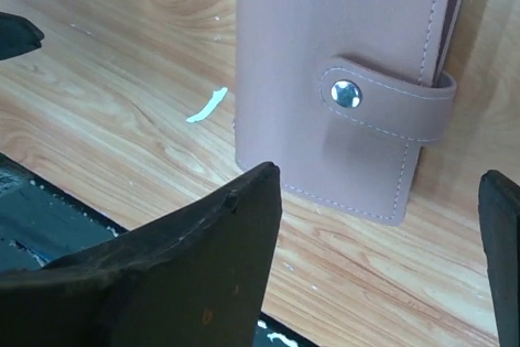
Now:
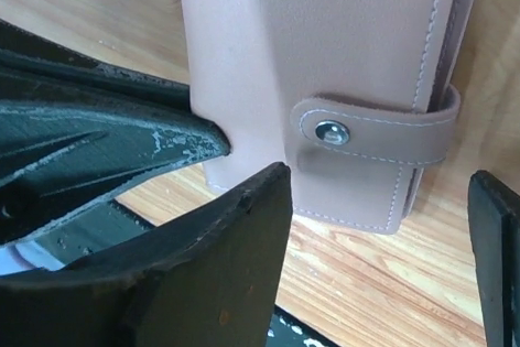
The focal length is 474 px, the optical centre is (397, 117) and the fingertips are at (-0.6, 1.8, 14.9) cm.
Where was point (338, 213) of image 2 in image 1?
[343, 198]
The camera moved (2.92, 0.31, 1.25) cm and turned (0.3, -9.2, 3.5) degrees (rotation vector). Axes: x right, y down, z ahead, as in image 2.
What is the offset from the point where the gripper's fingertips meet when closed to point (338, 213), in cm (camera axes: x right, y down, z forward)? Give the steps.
Match in image 1: (343, 198)
Lens distortion: small
Without the rotation = (343, 198) rotated by (-0.3, 9.2, -3.5) degrees = (424, 201)
Shift in x = 424 − 338 = 86 px
Pixels from centre = 424 − 397 = 27 px
Depth = (focal length × move right − pixels from centre × move ahead) / shift = (474 × 2.92 − 27 × 1.25) / 86 = (1384.08 − 33.75) / 86 = 1350.33 / 86 = 15.7 cm
Right of the camera = (x − centre x) × depth / focal length = (338 − 397) × 15.7 / 474 = -2.0 cm
Down from the camera = (y − centre y) × depth / focal length = (213 − 117) × 15.7 / 474 = 3.2 cm
Offset = (right, down, depth) − fingertips = (-2.0, 3.2, 15.7) − (-0.6, 1.8, 14.9) = (-1.4, 1.4, 0.8) cm
Would the fingertips close on that exact spot? maybe
